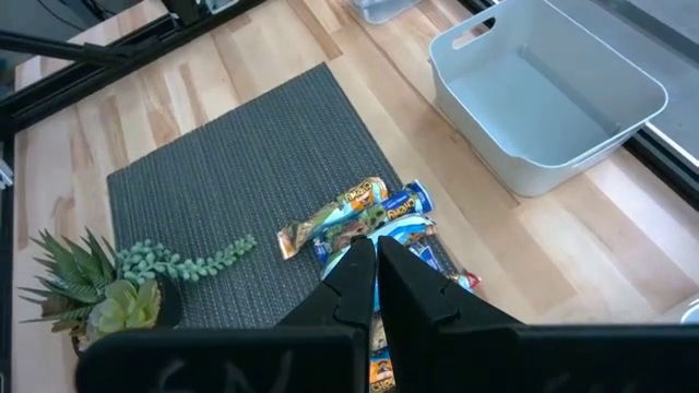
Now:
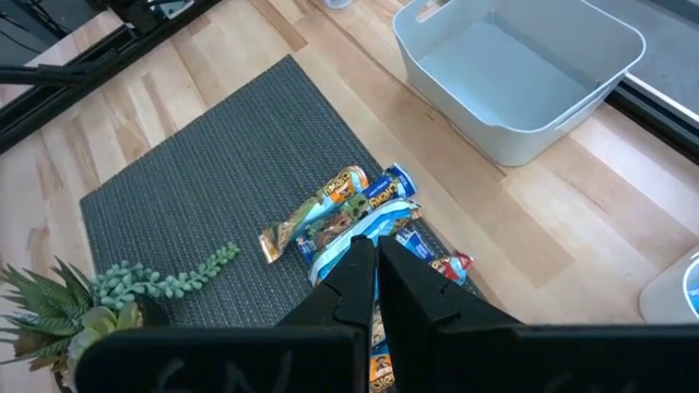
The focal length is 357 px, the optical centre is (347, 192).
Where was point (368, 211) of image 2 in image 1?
[385, 221]
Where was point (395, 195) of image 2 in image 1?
[413, 210]
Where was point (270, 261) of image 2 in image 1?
[285, 257]
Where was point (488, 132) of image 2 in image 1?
[508, 162]
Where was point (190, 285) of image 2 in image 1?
[206, 270]
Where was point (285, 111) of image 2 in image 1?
[314, 116]
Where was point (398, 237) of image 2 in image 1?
[411, 250]
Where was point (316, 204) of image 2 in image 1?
[335, 209]
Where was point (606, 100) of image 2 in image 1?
[624, 145]
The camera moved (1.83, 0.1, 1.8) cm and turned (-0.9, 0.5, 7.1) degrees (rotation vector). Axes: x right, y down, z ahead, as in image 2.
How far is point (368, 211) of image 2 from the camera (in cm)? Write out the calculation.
Match in image 1: (385, 221)
Lens distortion: small
Without the rotation = (385, 221) rotated by (0.9, -0.5, -7.1) degrees = (385, 211)
Disparity in x = 385 - 368 = 17 px
Pixels from centre = 385 - 347 = 38 px
Depth = (focal length · move right - pixels from centre · move ahead) / disparity = (357 · 1.83 - 38 · 1.8) / 17 = (653.31 - 68.4) / 17 = 584.91 / 17 = 34.4 cm
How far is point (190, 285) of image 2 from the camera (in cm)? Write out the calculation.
Match in image 1: (206, 270)
Lens distortion: small
Without the rotation = (206, 270) rotated by (0.9, -0.5, -7.1) degrees = (213, 281)
Disparity in x = 213 - 190 = 23 px
Pixels from centre = 213 - 347 = -134 px
Depth = (focal length · move right - pixels from centre · move ahead) / disparity = (357 · 1.83 - (-134) · 1.8) / 23 = (653.31 - (-241.2)) / 23 = 894.51 / 23 = 38.9 cm
